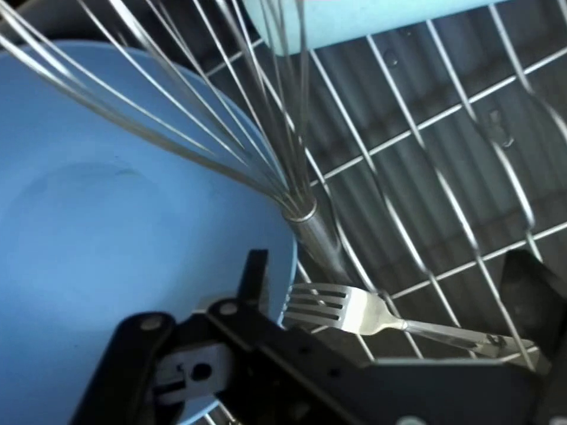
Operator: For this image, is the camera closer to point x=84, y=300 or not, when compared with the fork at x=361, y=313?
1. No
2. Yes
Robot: 2
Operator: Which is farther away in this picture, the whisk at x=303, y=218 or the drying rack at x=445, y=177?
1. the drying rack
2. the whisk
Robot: 1
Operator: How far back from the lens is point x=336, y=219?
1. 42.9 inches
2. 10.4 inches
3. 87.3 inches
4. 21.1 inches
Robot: 2
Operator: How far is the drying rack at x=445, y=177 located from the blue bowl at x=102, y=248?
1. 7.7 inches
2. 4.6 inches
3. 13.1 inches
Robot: 1
